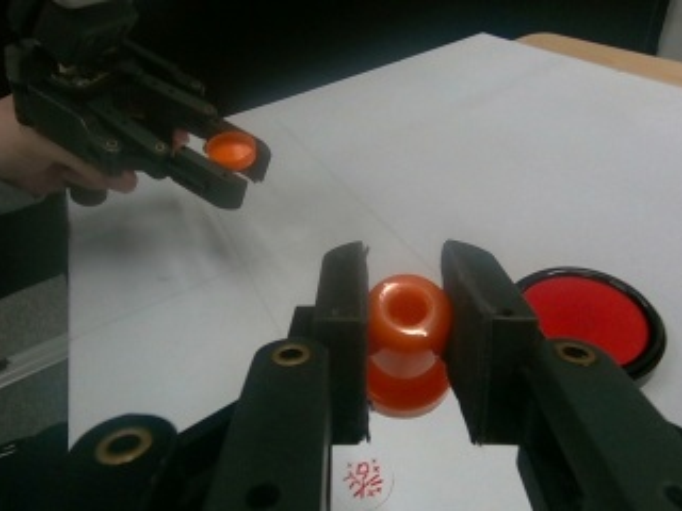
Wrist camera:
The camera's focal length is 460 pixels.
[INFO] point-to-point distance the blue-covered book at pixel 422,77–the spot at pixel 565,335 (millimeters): blue-covered book not found
